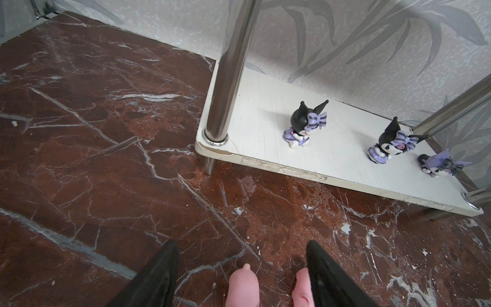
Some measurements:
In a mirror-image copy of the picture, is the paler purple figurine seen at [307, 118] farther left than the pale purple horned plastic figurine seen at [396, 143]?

No.

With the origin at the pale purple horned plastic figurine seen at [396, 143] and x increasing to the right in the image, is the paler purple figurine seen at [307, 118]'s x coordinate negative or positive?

Negative.

